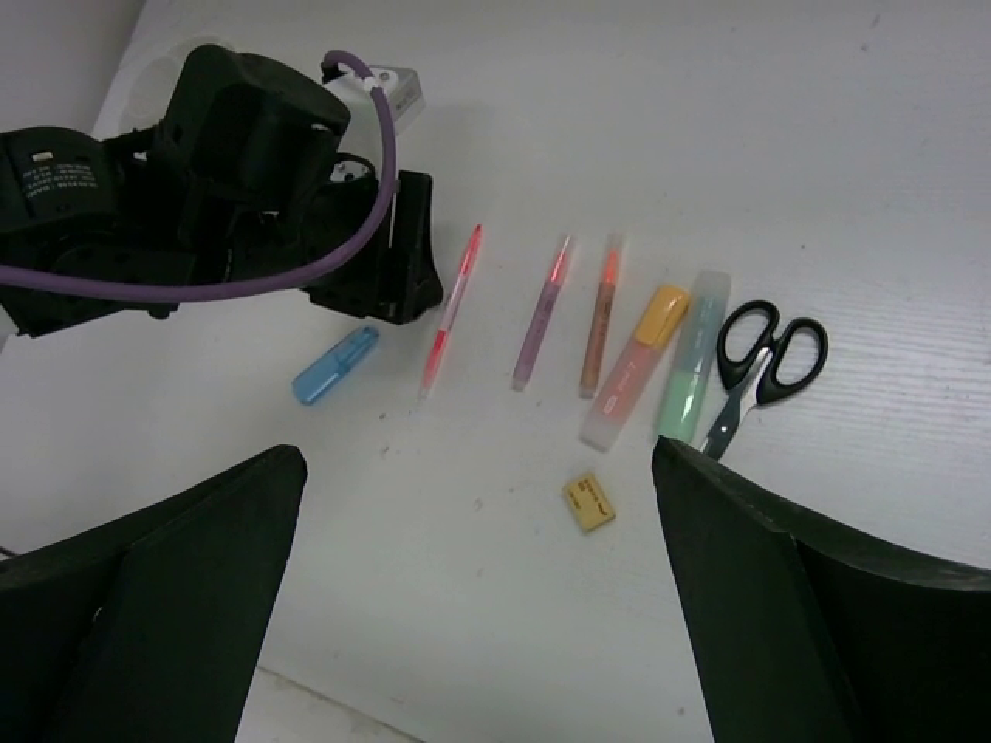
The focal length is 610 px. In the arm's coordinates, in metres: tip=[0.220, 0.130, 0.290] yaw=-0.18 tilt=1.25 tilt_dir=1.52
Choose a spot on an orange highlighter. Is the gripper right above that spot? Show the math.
Orange highlighter: at (624, 386)
Going straight down, the gripper lands at: (649, 540)
Offset right in the picture: about -0.005 m
Offset up in the picture: about 0.099 m
Picture right, in the arm's axes = (cos(yaw), sin(yaw)) = (cos(-0.18), sin(-0.18)) = (0.984, -0.179)
Picture up, in the arm's axes = (-sin(yaw), cos(yaw)) = (0.179, 0.984)
Move = offset right * picture right + offset up * picture up = -0.005 * (0.984, -0.179) + 0.099 * (0.179, 0.984) = (0.013, 0.098) m
New position = tip + move = (0.220, 0.130) + (0.013, 0.098) = (0.233, 0.228) m
Distance to move = sqrt(0.013^2 + 0.098^2) = 0.099 m
Lined up (within 0.02 m)? 0.099 >= 0.02, so no
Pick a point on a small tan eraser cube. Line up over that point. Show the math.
Small tan eraser cube: at (586, 499)
Going straight down, the gripper lands at: (649, 540)
Offset right in the picture: about -0.036 m
Offset up in the picture: about 0.026 m
Picture right, in the arm's axes = (cos(yaw), sin(yaw)) = (cos(-0.18), sin(-0.18)) = (0.984, -0.179)
Picture up, in the arm's axes = (-sin(yaw), cos(yaw)) = (0.179, 0.984)
Move = offset right * picture right + offset up * picture up = -0.036 * (0.984, -0.179) + 0.026 * (0.179, 0.984) = (-0.031, 0.032) m
New position = tip + move = (0.220, 0.130) + (-0.031, 0.032) = (0.189, 0.162) m
Distance to move = sqrt((-0.031)^2 + 0.032^2) = 0.045 m
Lined up before the move (within 0.02 m)? 0.045 >= 0.02, so no
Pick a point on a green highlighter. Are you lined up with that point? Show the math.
Green highlighter: at (683, 398)
Going straight down, the gripper lands at: (649, 540)
Offset right in the picture: about 0.032 m
Offset up in the picture: about 0.085 m
Picture right, in the arm's axes = (cos(yaw), sin(yaw)) = (cos(-0.18), sin(-0.18)) = (0.984, -0.179)
Picture up, in the arm's axes = (-sin(yaw), cos(yaw)) = (0.179, 0.984)
Move = offset right * picture right + offset up * picture up = 0.032 * (0.984, -0.179) + 0.085 * (0.179, 0.984) = (0.047, 0.078) m
New position = tip + move = (0.220, 0.130) + (0.047, 0.078) = (0.267, 0.208) m
Distance to move = sqrt(0.047^2 + 0.078^2) = 0.091 m
Lined up (within 0.02 m)? 0.091 >= 0.02, so no
